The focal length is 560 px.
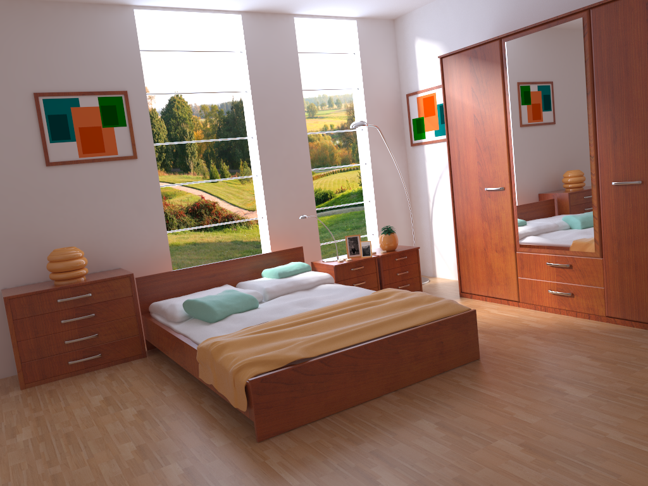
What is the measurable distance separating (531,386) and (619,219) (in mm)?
1344

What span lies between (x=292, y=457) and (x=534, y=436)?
3.31 feet

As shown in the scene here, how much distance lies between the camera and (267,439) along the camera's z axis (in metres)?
2.56

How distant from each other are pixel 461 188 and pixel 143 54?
4016 mm

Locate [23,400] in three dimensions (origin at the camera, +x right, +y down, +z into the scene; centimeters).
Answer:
(-184, 97, 344)

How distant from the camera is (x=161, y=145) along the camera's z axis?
6.51m

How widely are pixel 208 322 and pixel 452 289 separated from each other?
2407 mm

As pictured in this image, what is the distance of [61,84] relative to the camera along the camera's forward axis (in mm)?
4052

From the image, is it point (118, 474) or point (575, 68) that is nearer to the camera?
point (118, 474)

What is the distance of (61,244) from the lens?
4099 mm

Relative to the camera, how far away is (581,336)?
3439mm

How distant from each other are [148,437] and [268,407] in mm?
653

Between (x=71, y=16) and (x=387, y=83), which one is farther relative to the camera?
(x=387, y=83)

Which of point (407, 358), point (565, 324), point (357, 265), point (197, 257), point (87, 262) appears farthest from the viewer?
point (197, 257)

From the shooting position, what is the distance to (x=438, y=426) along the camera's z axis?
2501 millimetres

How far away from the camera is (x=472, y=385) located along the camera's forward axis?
2907 mm

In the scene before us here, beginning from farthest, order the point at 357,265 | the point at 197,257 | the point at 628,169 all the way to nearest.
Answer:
the point at 197,257 > the point at 357,265 > the point at 628,169

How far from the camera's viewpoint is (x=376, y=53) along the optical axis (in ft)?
18.0

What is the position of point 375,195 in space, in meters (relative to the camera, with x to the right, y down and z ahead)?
(0.51, -0.47, 5.57)

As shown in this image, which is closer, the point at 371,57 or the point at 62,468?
the point at 62,468

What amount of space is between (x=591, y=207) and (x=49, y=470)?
338 centimetres

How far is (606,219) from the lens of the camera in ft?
11.6

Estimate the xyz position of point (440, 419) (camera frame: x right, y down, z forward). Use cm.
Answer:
(53, 81, 256)
